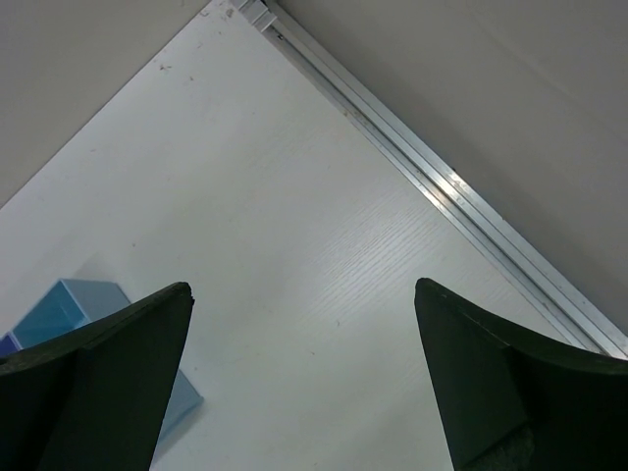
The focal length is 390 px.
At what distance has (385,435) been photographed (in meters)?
0.340

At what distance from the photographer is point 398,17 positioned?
0.904ft

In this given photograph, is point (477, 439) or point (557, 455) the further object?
point (477, 439)

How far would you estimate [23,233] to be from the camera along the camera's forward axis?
1.525 feet

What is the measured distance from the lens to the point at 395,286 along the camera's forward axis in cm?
35.7

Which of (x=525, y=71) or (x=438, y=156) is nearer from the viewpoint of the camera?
(x=525, y=71)

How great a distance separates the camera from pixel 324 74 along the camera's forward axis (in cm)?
41.3

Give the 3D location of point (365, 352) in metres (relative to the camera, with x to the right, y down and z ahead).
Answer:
(0.045, 0.105, 0.355)

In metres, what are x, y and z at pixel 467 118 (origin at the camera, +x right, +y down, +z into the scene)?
(0.117, -0.093, 0.298)

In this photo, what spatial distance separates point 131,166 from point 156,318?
0.381 m

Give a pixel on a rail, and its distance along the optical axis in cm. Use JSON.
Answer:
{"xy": [443, 181], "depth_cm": 36.9}

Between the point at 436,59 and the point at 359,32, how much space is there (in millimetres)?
110

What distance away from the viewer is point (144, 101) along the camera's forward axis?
45.3 cm

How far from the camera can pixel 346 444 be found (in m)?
0.346

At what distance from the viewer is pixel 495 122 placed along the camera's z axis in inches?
10.55

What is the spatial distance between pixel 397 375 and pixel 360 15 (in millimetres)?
313

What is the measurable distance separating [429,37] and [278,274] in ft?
0.790

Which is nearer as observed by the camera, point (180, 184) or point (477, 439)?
point (477, 439)
